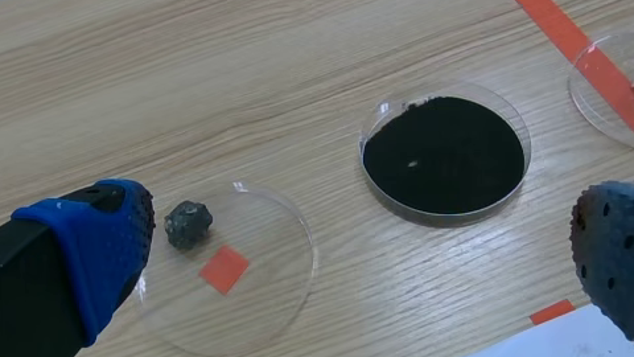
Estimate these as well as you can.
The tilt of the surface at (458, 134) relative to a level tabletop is 2°.
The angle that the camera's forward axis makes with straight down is 34°.
